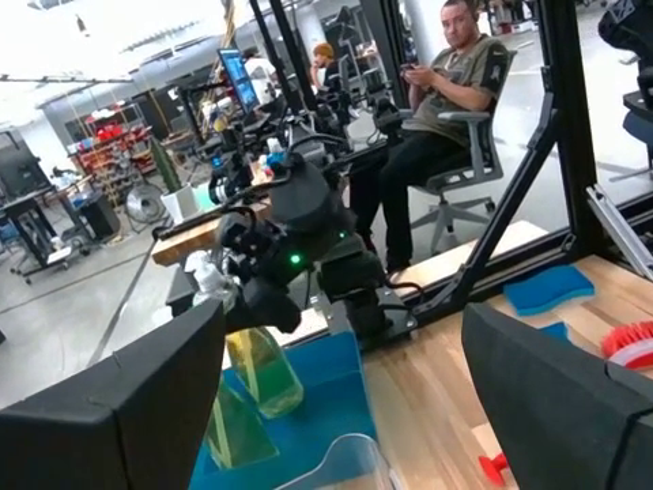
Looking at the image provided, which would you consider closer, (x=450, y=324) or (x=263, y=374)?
(x=263, y=374)

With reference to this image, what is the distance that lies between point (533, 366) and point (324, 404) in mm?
573

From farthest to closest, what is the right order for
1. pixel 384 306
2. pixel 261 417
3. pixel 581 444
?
pixel 384 306 > pixel 261 417 > pixel 581 444

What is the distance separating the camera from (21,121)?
15.932 feet

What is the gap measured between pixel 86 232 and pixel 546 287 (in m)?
5.578

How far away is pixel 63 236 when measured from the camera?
517.8 cm

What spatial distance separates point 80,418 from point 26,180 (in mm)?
6044

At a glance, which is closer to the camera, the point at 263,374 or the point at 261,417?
the point at 263,374

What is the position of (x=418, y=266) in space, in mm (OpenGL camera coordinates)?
(182, -42, -884)

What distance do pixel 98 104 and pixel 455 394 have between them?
551.6cm

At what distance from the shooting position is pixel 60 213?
16.839 feet

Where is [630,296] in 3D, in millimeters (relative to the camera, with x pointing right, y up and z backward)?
(415, -70, -608)

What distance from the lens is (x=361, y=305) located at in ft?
2.175

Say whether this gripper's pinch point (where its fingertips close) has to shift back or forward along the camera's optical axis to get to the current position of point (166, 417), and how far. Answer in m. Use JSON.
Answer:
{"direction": "back", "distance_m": 0.038}

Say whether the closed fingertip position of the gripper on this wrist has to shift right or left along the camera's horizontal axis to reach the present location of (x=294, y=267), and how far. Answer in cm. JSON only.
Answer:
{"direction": "left", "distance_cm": 4.2}

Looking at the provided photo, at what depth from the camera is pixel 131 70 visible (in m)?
4.932

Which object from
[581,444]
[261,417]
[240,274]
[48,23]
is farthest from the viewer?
[48,23]

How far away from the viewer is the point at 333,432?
565 mm

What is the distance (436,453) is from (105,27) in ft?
18.454

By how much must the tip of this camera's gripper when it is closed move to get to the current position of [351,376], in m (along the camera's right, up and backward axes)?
(0.030, -0.173, -0.536)

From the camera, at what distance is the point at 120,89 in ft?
16.311

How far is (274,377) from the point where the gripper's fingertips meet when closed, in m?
0.447

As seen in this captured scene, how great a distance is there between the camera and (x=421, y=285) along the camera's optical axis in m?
0.809

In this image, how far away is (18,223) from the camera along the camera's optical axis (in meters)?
4.972

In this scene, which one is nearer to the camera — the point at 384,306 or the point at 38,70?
the point at 384,306

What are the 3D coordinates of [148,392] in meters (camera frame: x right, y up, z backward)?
(-0.027, -0.022, -0.065)

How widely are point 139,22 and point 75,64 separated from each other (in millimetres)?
857
